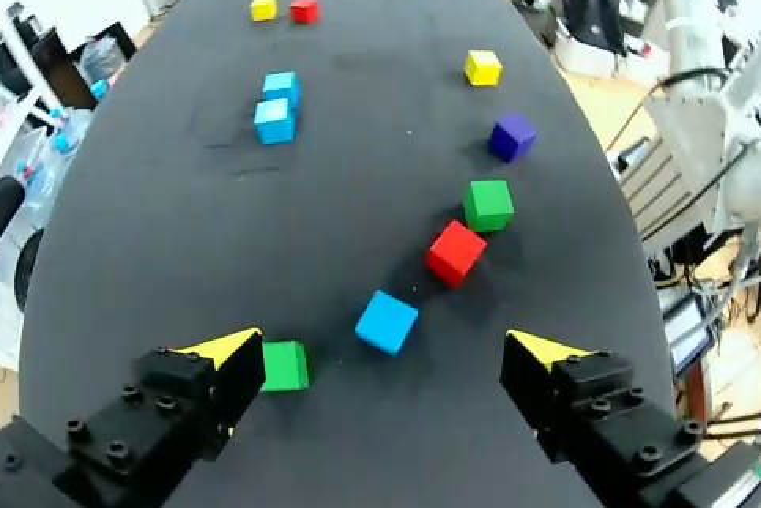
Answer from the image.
Question: A curtain drawn sideways across the camera's view hides the red cube at [456, 250] sooner than the green cube at [284, 360]. Was it drawn from the left or right? Answer in JSON.
Answer: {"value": "right"}

Question: If only the left half of the picture were kept, would the purple cube at [512, 136] be cropped out? Answer in JSON.
Answer: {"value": "yes"}

Question: If the gripper ignored the item closer to the image's bottom edge, which of the small blue cube at [386, 321] or the yellow cube at [484, 68] would it pick? Answer in JSON.
Answer: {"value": "the yellow cube"}

Question: If the wrist rolled 180 degrees so the camera is upside down, would the green cube at [284, 360] show up to the left or right of the red cube at [456, 250]? Answer in JSON.
Answer: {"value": "right"}

Question: If you scatter-plot the objects' pixel coordinates on matplotlib's default y-up axes without inverting them, which of the green cube at [284, 360] or the yellow cube at [484, 68] is plotted lower? Answer in JSON.
Answer: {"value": "the yellow cube"}

Question: Between the claim that the purple cube at [512, 136] is further left than the small blue cube at [386, 321] and the claim that the small blue cube at [386, 321] is further left than the purple cube at [512, 136], which is correct, the second claim or the first claim? Answer in JSON.
Answer: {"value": "the second claim"}

